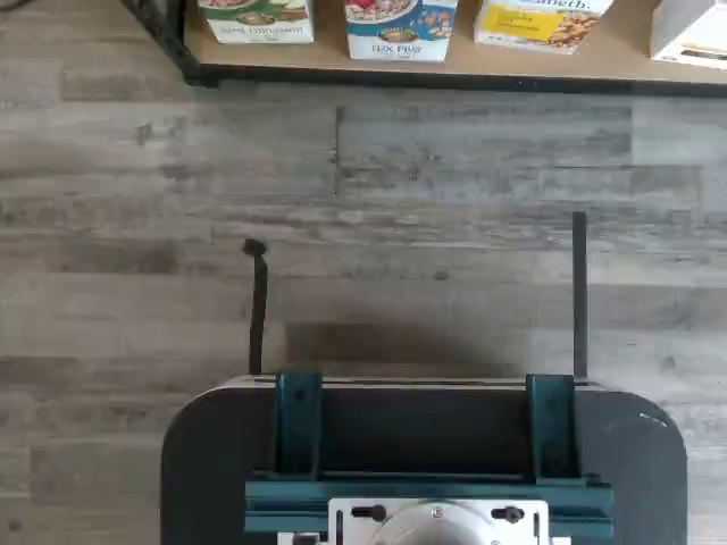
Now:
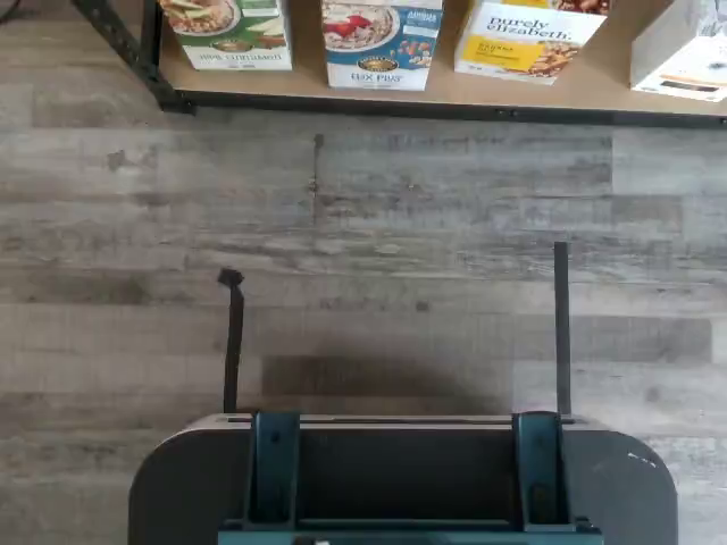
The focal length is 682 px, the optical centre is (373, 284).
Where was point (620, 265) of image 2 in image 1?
[639, 234]
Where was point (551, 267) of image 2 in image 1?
[569, 237]
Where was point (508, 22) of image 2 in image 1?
out of view
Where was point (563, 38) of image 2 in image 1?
[582, 7]
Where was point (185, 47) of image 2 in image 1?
[210, 20]
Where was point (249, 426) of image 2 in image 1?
[274, 385]
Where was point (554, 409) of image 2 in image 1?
[571, 373]
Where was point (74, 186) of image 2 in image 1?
[104, 159]
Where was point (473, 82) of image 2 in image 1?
[492, 52]
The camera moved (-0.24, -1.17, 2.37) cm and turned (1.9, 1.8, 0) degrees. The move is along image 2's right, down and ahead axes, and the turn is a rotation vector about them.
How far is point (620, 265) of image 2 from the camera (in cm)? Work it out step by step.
In image 1: (639, 234)
Lens distortion: small
Without the rotation = (639, 234) rotated by (-1.9, -1.8, 0) degrees = (614, 257)
Disparity in y = 257 − 265 = -8 px, too small to triangulate
Depth ≈ 97.4 cm
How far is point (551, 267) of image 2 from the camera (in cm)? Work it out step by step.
In image 1: (569, 237)
Lens distortion: small
Without the rotation = (569, 237) rotated by (-1.9, -1.8, 0) degrees = (546, 260)
Disparity in y = 260 − 267 = -7 px, too small to triangulate
Depth ≈ 97.1 cm
